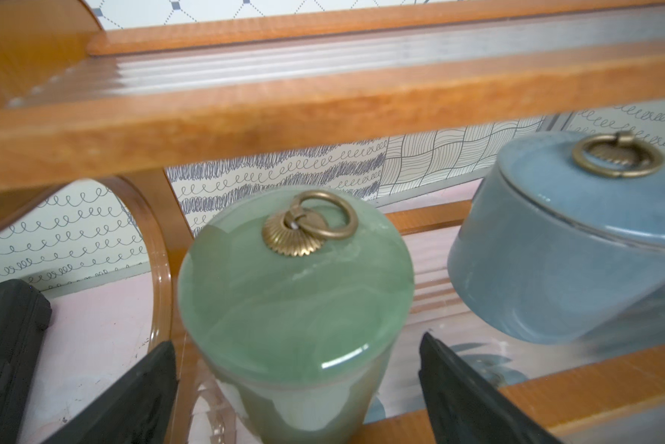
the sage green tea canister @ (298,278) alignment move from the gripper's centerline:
0 centimetres left and 4 centimetres up
